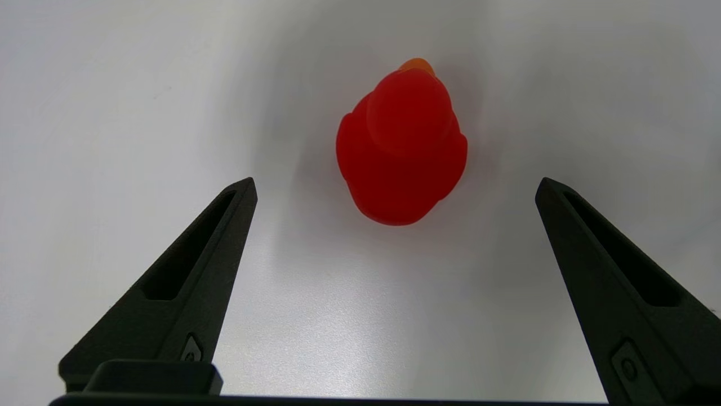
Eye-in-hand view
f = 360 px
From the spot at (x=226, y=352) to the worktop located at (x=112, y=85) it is 13.5 cm.
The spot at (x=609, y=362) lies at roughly 8.8 cm from the camera.
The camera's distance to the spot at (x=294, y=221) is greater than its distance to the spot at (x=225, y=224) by 6.1 cm.
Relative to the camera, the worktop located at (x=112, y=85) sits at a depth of 17.0 cm.
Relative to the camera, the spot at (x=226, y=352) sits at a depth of 16.1 cm.
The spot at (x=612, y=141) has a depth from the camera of 16.4 cm.
